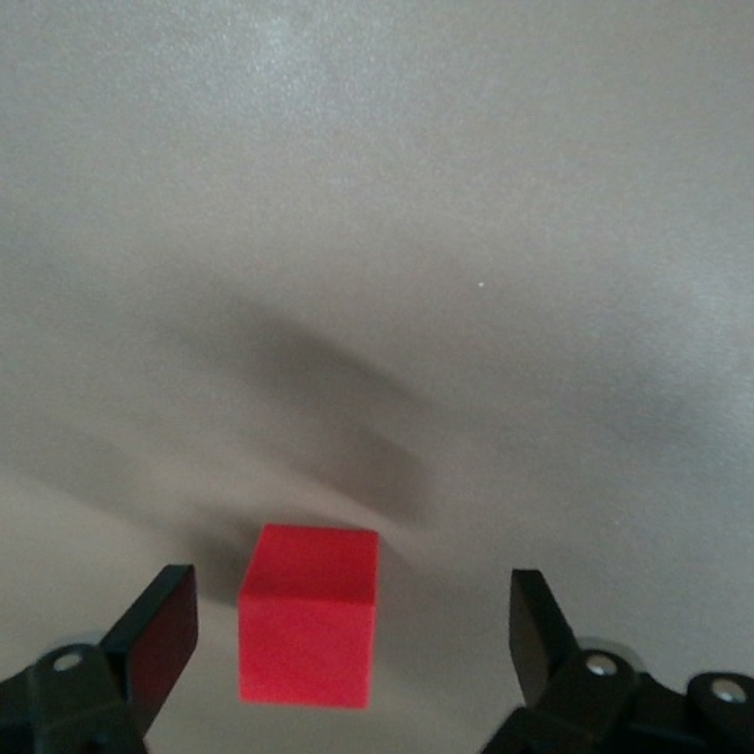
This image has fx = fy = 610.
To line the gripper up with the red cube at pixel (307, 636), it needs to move 10mm left.
